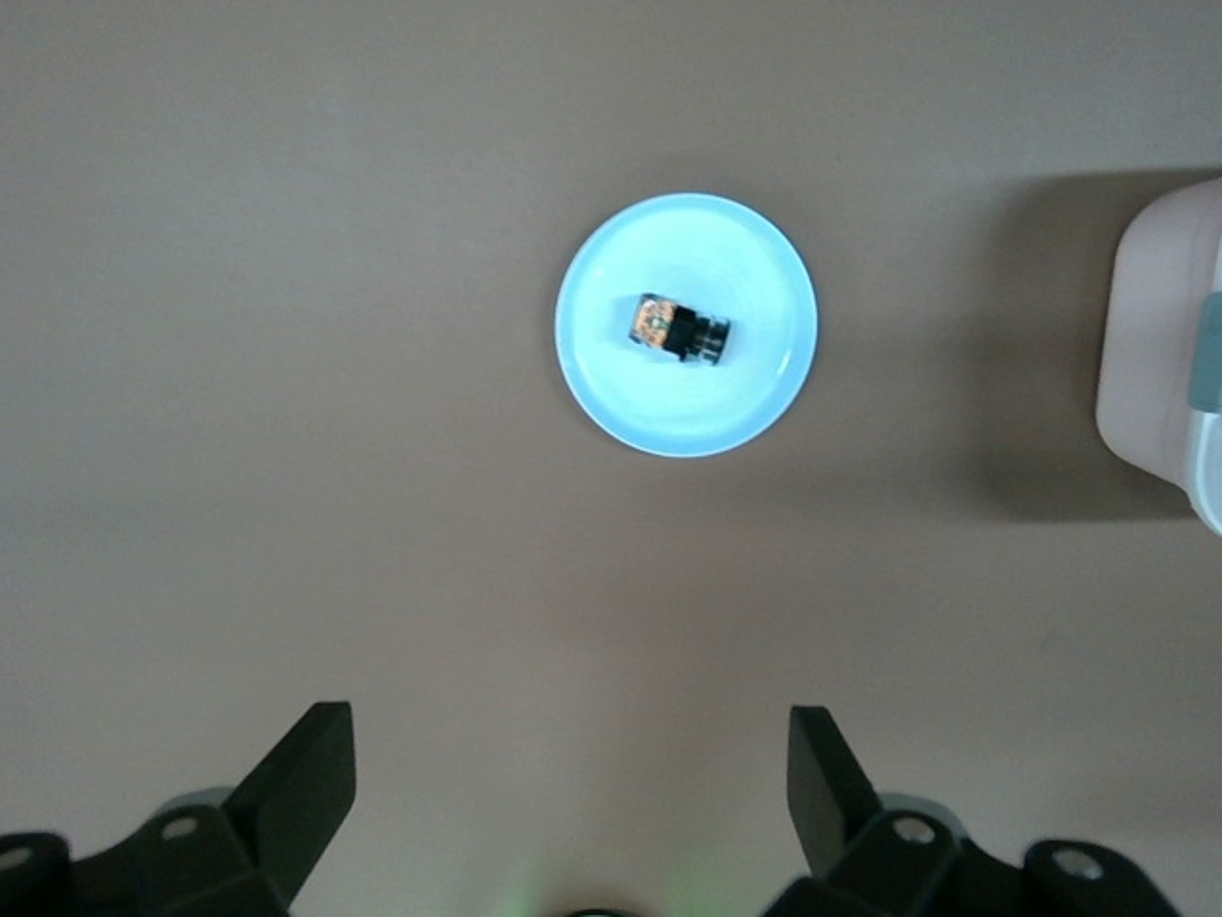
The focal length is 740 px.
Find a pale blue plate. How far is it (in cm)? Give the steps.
Location: (697, 249)
Edge pixels: (686, 193), (686, 457)
Size in pixels = 457 - 193 = 264 px
Physical size ~ 18.7 cm
Depth = focal length * physical size / size in pixels = 740 * 18.7 / 264 = 52.4 cm
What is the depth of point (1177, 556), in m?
0.58
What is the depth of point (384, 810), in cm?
65.1
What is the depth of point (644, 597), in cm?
59.8
